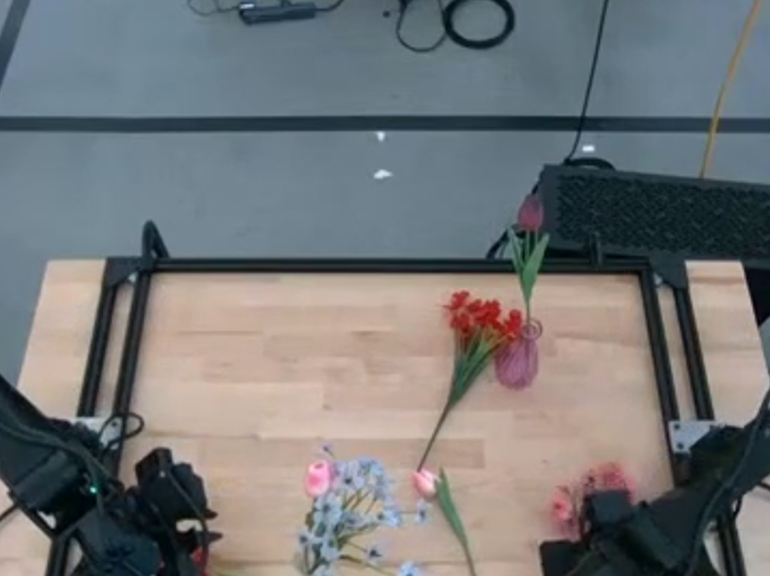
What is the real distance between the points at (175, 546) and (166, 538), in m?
0.015
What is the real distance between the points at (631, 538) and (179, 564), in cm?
49.3
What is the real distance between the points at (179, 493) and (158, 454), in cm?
9.3
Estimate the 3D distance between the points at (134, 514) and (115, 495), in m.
0.065
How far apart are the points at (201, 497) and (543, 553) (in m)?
0.431
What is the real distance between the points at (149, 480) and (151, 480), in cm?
0.3
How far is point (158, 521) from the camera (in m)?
0.771
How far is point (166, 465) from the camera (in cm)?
79.3
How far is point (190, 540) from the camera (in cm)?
81.2
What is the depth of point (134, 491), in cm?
77.7
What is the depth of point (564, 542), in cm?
87.6
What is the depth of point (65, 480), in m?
0.680
